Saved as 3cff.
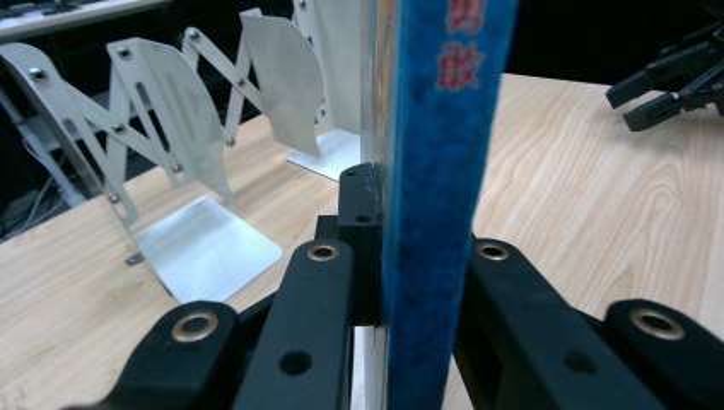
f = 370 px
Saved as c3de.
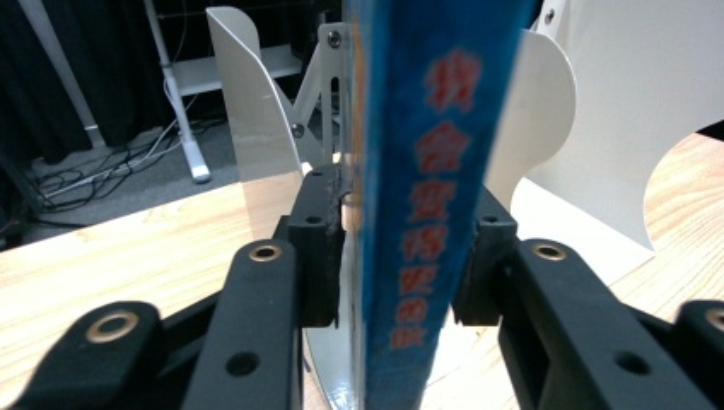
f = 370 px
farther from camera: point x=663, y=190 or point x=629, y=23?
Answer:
point x=663, y=190
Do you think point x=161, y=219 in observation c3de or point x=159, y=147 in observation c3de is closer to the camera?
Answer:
point x=161, y=219 in observation c3de
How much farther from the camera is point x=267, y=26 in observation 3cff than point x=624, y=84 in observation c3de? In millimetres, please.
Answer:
63
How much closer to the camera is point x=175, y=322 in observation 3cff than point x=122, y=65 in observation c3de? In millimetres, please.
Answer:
1576
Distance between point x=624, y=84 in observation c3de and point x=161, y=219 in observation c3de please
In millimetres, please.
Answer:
382
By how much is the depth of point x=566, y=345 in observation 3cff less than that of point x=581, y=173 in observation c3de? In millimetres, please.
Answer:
259
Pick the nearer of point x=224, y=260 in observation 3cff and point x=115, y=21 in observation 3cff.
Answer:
point x=224, y=260 in observation 3cff
